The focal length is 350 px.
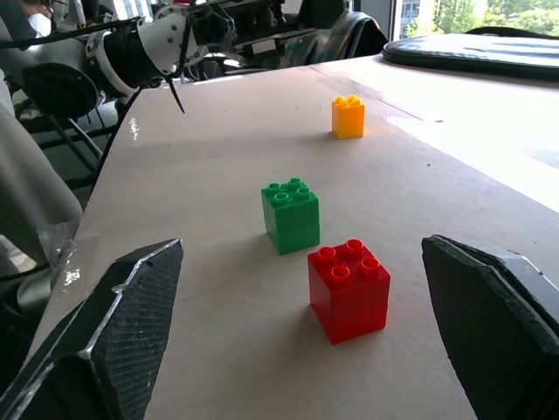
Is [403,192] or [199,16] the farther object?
[199,16]

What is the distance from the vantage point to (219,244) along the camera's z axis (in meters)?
0.25

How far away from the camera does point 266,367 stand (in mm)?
166

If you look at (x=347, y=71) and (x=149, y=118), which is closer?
(x=149, y=118)

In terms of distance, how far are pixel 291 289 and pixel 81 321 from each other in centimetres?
15.6

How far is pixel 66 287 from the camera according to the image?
231 mm

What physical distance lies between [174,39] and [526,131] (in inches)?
14.90

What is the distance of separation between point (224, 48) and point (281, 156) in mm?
119

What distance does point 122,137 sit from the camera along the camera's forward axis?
19.11 inches

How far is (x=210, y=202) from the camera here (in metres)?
0.30

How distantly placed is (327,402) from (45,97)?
0.38 meters

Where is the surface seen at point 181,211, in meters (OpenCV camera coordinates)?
(-0.080, 0.002, 0.298)

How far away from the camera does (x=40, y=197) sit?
2.318 feet

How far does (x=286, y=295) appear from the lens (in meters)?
0.20

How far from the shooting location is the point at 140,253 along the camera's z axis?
0.280 feet

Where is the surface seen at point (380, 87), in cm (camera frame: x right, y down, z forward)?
(17.7, -20.2, 56.5)

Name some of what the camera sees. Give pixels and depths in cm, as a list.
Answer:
- yellow cube (348,116): 37.8 cm

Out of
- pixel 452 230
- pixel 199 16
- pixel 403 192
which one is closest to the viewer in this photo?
pixel 452 230
